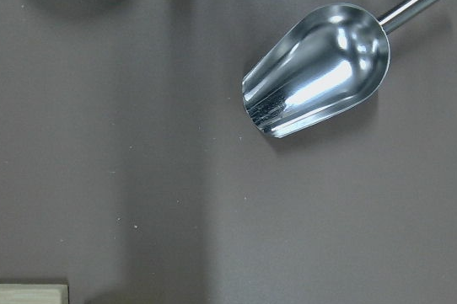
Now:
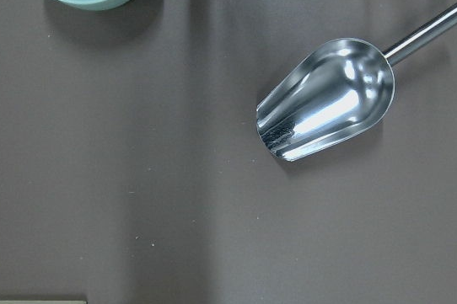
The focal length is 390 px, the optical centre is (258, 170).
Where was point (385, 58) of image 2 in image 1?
[380, 25]
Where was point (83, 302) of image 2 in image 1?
[64, 286]
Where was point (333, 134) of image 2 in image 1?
[324, 108]
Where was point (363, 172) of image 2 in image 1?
[357, 148]
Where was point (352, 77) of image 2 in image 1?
[345, 46]
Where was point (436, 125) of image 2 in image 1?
[435, 98]
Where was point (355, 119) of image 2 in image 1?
[348, 91]
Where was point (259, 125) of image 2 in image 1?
[246, 99]
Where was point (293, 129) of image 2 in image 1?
[282, 103]
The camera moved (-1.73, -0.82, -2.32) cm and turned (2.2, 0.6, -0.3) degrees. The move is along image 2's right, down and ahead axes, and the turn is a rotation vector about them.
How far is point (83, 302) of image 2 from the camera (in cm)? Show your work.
Same point in image 1: (64, 286)
Lens distortion: small
Corrected for the turn = (64, 286) rotated by (-2.2, -0.6, 0.3) degrees = (56, 302)
Shift in x = 56 − 83 = -27 px
Pixels from centre = 56 − 258 = -202 px
Depth = (focal length × move right − pixels from centre × move ahead) ÷ shift = (390 × (-1.73) − (-202) × (-2.32)) ÷ (-27) = (-674.7 − 468.64) ÷ (-27) = -1143.34 ÷ (-27) = 42.3 cm
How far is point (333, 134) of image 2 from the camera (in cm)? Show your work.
Same point in image 1: (324, 108)
Lens distortion: small
Corrected for the turn = (324, 108) rotated by (-2.2, -0.6, 0.3) degrees = (320, 124)
Shift in x = 320 − 333 = -13 px
Pixels from centre = 320 − 258 = 62 px
Depth = (focal length × move right − pixels from centre × move ahead) ÷ shift = (390 × (-1.73) − 62 × (-2.32)) ÷ (-13) = (-674.7 − (-143.84)) ÷ (-13) = -530.86 ÷ (-13) = 40.8 cm
